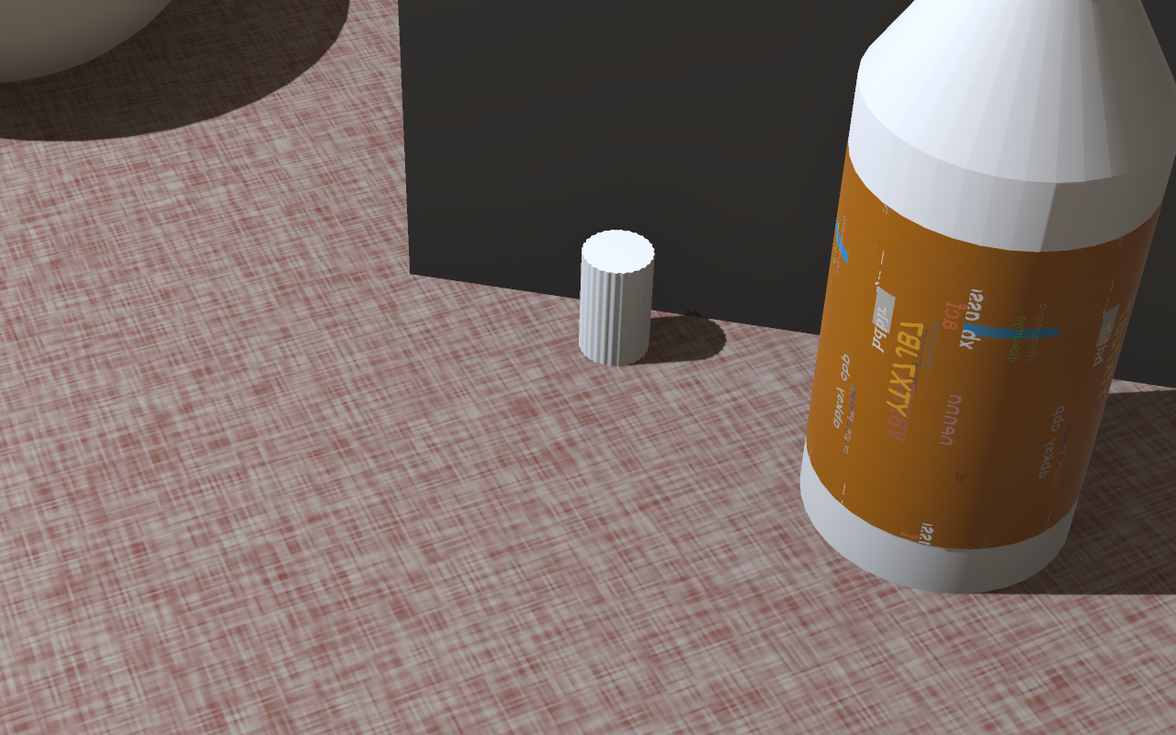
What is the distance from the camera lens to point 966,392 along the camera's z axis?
15.29 inches

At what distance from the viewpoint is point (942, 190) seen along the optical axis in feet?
1.184

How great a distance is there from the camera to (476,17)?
457mm

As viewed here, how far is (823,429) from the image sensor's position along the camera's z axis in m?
0.426

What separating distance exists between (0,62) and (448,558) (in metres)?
0.228

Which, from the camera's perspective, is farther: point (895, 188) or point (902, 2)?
point (902, 2)

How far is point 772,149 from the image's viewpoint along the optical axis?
1.522 feet

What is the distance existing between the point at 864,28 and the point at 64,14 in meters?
0.241

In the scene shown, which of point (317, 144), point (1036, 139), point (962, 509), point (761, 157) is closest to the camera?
point (1036, 139)

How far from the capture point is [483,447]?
1.512ft

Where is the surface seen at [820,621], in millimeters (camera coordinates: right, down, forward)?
(53, 58, 420)

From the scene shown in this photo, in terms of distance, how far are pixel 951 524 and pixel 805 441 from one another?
0.158 ft

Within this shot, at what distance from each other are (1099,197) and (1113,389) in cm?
14.0

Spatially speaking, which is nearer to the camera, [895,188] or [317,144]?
[895,188]

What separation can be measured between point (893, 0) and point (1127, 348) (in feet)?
0.388

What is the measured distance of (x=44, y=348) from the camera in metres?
0.485

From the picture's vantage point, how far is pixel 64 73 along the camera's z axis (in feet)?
1.930

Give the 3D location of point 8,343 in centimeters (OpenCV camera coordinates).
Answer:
(-15.3, -0.6, 48.7)

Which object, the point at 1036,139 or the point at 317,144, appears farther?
the point at 317,144

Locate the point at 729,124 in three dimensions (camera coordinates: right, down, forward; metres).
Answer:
(0.036, -0.061, 0.462)

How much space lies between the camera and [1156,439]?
0.470m

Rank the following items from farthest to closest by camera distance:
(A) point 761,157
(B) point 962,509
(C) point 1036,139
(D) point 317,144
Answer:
(D) point 317,144
(A) point 761,157
(B) point 962,509
(C) point 1036,139

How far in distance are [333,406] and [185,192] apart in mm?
107
